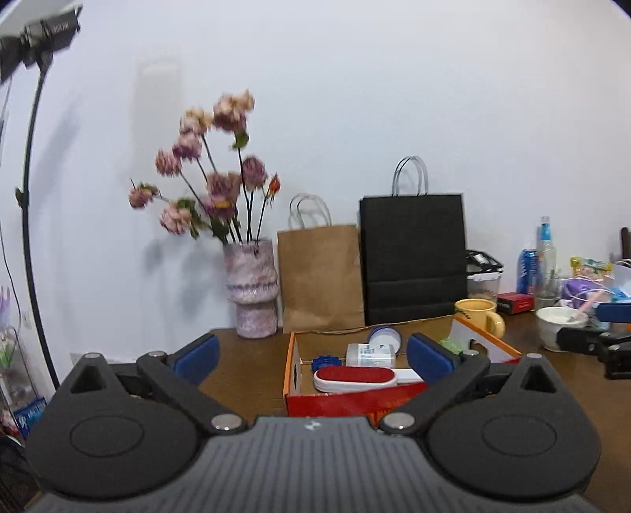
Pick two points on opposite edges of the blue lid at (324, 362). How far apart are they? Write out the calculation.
Real size ~ 5.2 cm
Edge pixels: (311, 366), (339, 358)
Apparent size = sqrt((339 - 311)**2 + (366 - 358)**2) = 29 px
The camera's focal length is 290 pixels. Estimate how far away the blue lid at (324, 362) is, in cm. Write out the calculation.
Depth = focal length * real size / apparent size = 290 * 5.2 / 29 = 52.0 cm
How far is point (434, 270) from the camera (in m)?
0.654
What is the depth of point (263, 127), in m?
0.746
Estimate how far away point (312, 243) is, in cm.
72.7
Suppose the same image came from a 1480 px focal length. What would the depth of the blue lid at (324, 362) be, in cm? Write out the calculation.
Depth = focal length * real size / apparent size = 1480 * 5.2 / 29 = 265.4 cm
